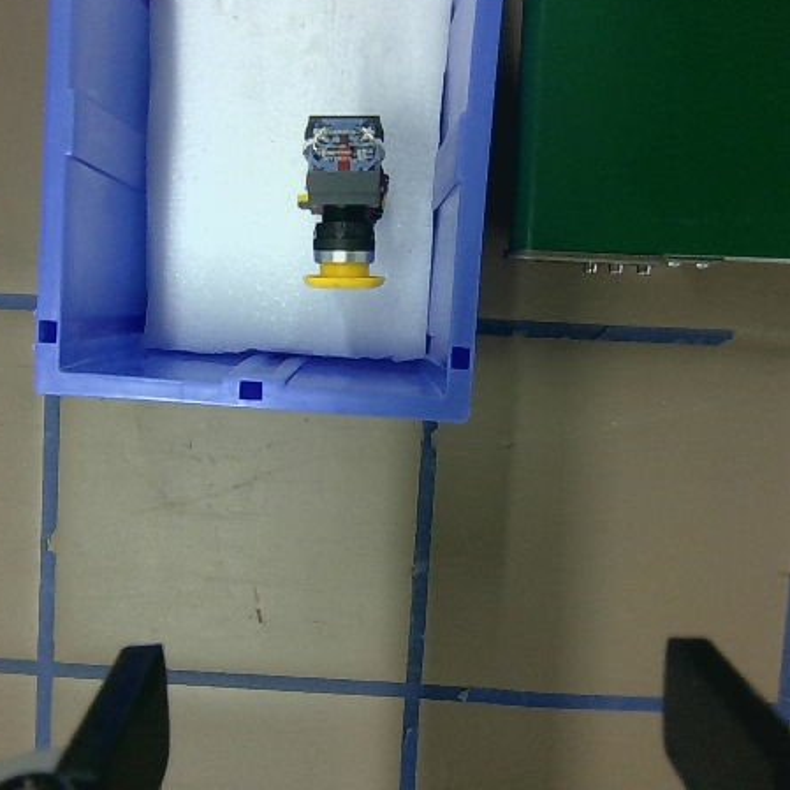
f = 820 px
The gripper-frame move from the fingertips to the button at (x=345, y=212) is 1 cm to the left, 11 cm up and 22 cm forward.
